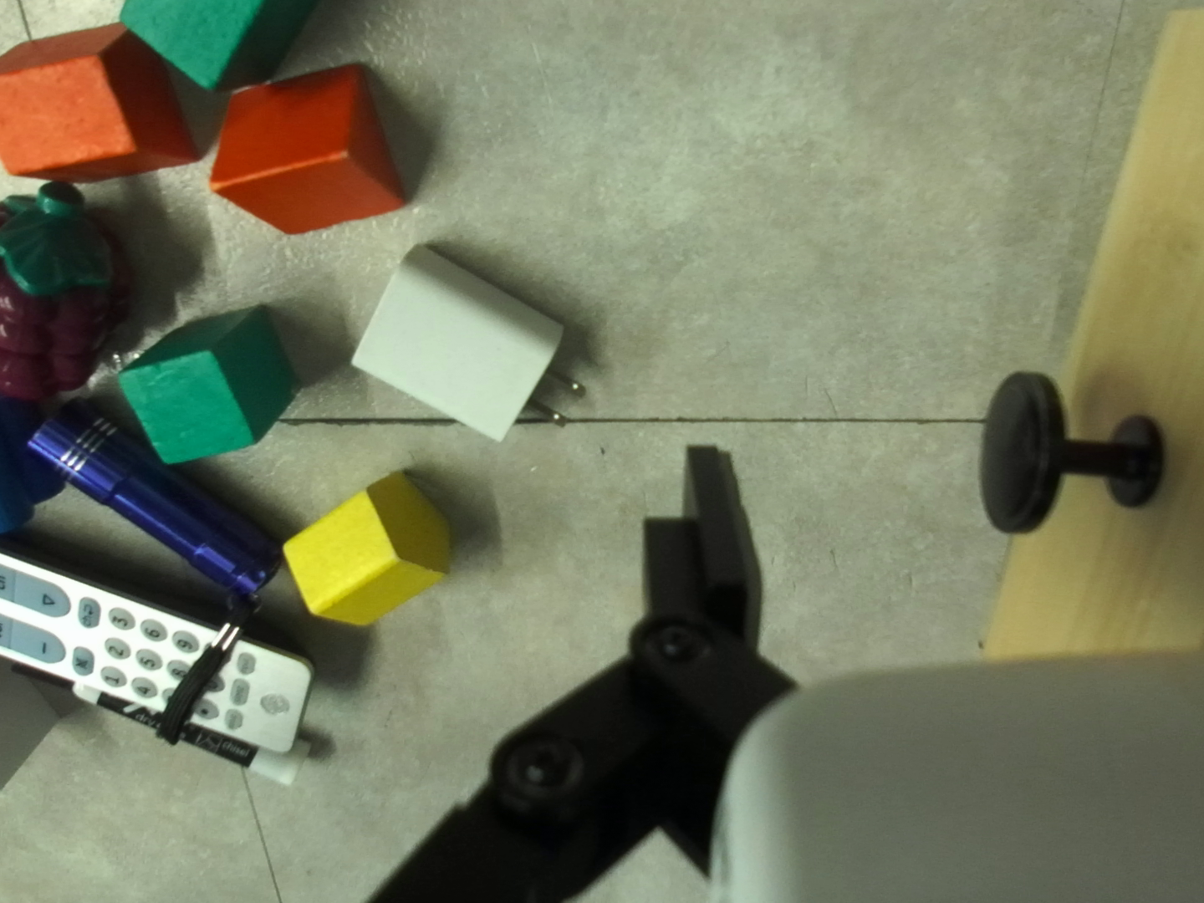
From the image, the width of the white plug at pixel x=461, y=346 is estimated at 5.2 centimetres.
